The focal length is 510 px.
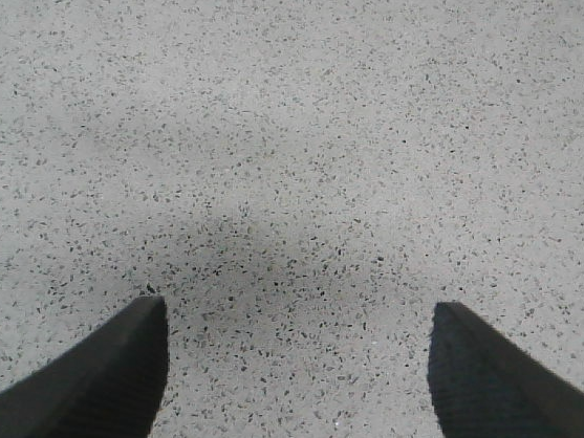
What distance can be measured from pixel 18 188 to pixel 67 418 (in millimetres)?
239

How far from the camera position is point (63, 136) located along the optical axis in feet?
0.947

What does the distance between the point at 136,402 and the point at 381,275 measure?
0.193 m

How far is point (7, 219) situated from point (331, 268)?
16.8cm

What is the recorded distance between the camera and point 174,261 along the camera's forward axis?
0.266m

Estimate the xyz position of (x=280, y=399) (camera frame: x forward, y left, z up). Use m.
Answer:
(0.244, 0.005, -0.085)

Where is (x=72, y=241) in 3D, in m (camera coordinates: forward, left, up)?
(0.267, 0.111, -0.011)

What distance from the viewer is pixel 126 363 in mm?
87

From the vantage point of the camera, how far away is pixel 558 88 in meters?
0.326

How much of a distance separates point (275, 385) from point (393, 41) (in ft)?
0.731

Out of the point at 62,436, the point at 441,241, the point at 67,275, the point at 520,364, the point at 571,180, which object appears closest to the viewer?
the point at 62,436

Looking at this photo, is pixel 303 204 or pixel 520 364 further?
pixel 303 204

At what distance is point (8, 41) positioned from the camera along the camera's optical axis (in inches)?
12.21

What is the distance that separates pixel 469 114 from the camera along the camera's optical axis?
31.3 cm

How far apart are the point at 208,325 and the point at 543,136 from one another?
225 millimetres

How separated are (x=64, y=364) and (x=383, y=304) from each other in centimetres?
19.9

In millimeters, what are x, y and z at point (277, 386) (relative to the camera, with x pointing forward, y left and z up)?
(246, 7, -79)

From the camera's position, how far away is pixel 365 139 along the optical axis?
301 mm

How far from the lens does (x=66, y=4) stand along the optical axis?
0.323 meters

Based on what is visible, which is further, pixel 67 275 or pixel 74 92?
pixel 74 92

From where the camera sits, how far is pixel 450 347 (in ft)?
0.324

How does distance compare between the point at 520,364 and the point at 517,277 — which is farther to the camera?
the point at 517,277

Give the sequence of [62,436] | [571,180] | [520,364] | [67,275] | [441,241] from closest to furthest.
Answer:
[62,436] → [520,364] → [67,275] → [441,241] → [571,180]
